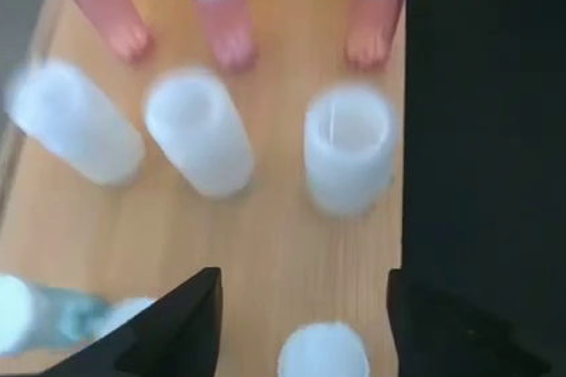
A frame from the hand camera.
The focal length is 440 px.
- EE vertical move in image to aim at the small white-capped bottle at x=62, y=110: up
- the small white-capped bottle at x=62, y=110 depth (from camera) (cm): 15.2
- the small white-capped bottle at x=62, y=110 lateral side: left
